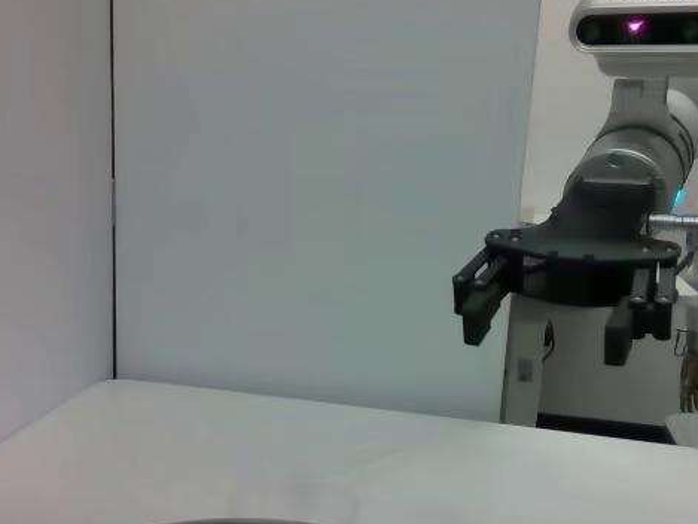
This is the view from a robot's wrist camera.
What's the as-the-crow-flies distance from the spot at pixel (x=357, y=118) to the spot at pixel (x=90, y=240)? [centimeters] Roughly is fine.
28 cm
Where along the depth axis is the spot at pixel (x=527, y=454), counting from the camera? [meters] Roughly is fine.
0.78 m
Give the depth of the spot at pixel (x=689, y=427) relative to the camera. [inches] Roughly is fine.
99 in
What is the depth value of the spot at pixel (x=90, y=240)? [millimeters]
876 mm
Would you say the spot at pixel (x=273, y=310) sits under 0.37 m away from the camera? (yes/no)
no
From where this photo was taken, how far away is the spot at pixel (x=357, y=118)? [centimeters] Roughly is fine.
85 cm
